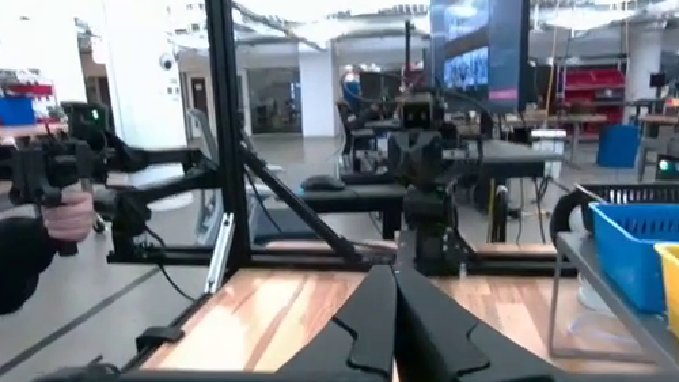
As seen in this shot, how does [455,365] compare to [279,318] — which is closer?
[455,365]

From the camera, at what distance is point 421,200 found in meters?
0.758

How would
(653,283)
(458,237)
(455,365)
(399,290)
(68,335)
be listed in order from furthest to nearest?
(68,335) → (458,237) → (653,283) → (399,290) → (455,365)

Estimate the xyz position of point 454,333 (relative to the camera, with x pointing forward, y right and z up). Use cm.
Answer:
(6.8, 1.8, -2.2)

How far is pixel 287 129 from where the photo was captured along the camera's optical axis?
207.00 inches

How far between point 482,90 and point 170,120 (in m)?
3.304

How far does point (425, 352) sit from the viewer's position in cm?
7.1

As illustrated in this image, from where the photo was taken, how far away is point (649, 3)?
4.874 m

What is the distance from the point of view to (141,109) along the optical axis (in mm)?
3787

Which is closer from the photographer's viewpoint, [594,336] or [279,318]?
[594,336]

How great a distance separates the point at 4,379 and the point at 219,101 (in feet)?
6.243

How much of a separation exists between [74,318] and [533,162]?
2431 millimetres

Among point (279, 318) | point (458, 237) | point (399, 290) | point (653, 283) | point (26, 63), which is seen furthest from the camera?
point (26, 63)

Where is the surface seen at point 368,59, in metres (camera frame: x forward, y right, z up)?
(5.182, 0.343, 1.533)

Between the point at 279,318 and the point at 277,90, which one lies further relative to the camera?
the point at 277,90

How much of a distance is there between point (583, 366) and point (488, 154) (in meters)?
0.874

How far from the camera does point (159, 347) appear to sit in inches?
22.75

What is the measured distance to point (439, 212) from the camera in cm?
75.0

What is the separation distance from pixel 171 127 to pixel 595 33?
475.2 centimetres

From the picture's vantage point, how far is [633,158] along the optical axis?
504.8 centimetres

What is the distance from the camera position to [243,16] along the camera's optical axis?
4.982 metres

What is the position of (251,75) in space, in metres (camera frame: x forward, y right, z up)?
(5.105, -1.000, 1.318)

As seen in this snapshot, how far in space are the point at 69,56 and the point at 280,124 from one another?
2314mm
